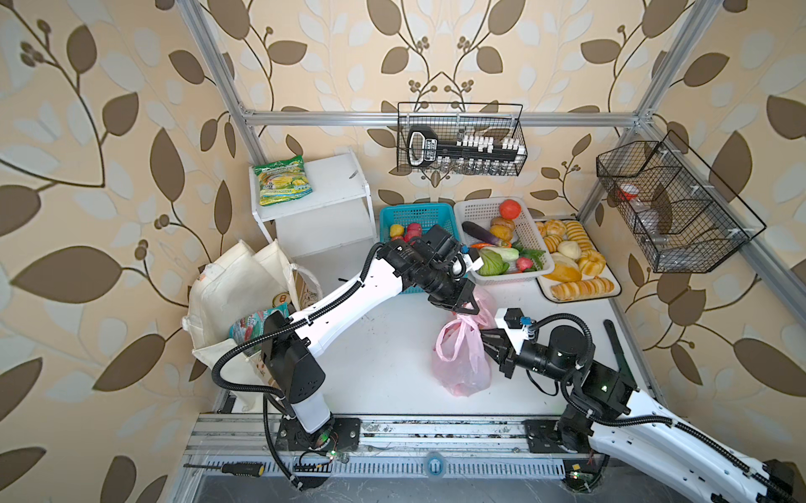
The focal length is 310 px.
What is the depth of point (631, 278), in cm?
99.3
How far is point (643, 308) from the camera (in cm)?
93.6
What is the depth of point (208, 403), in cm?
83.9
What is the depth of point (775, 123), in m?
0.597
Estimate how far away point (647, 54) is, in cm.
81.2
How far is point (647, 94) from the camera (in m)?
0.875
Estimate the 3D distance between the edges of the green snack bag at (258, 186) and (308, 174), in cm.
12.9
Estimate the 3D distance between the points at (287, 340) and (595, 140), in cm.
106.5
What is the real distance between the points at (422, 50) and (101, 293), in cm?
86.9
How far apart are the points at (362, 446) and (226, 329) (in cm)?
44.7
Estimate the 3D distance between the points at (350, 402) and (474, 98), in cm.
93.6
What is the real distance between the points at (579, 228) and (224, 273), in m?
1.151
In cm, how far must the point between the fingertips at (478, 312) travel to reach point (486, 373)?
13.6
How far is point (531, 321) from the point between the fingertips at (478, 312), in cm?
14.4
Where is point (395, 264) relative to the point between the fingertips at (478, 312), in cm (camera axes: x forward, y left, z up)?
-17.2, 17.5, 11.6
